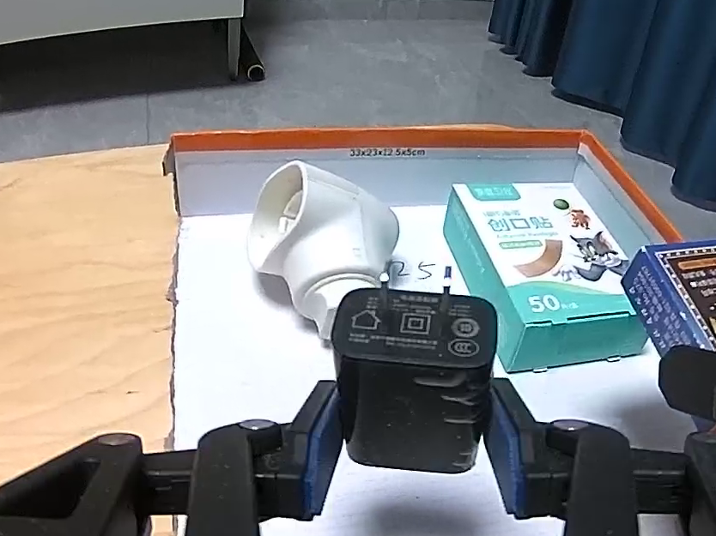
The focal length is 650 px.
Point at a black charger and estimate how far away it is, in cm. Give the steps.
Pixel: (414, 354)
Edges: (337, 371), (489, 381)
Size in the image = √((489 - 337)² + (381 - 371)²) = 152 px
Physical size ≈ 3.2 cm
Distance from the camera = focal length · physical size / size in the image = 650 · 3.2 / 152 = 13.7 cm
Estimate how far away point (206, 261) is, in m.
0.300
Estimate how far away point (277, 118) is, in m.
1.219
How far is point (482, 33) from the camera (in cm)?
176.7
